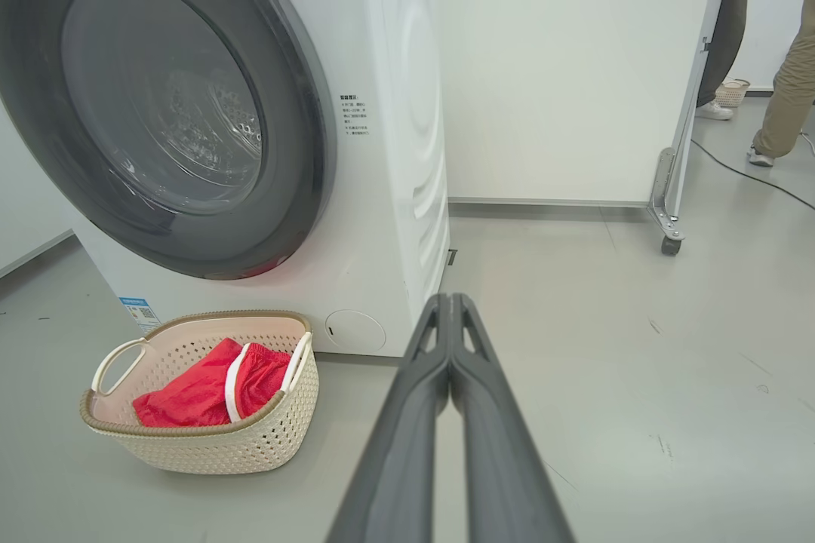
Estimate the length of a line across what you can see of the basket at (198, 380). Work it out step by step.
True size ~ 24.5 cm
Endpoints: (196, 315), (202, 473)
Apparent size = sqrt((202 - 196)**2 + (473 - 315)**2) = 158 px
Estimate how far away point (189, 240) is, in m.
0.528
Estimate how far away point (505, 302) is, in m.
0.805
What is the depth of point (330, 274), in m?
0.559
